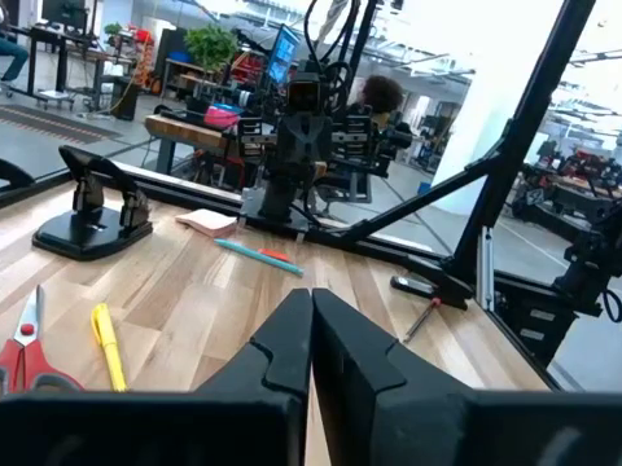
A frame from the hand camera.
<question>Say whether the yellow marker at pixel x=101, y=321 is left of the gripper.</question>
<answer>yes</answer>
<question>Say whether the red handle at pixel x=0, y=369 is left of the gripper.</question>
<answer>yes</answer>
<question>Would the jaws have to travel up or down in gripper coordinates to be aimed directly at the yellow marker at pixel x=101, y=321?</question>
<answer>Go down.</answer>
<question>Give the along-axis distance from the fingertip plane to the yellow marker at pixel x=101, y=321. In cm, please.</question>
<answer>23 cm.</answer>
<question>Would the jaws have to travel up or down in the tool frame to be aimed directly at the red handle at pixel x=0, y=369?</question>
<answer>It's down in the gripper's frame.</answer>
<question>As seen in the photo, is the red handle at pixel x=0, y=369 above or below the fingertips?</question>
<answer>In the photo, the red handle at pixel x=0, y=369 is below the fingertips.</answer>
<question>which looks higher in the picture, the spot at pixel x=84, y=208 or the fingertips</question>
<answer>The spot at pixel x=84, y=208 is higher in the picture.</answer>
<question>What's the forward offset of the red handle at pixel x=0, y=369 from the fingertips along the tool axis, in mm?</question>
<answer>The red handle at pixel x=0, y=369 is 152 mm ahead.</answer>
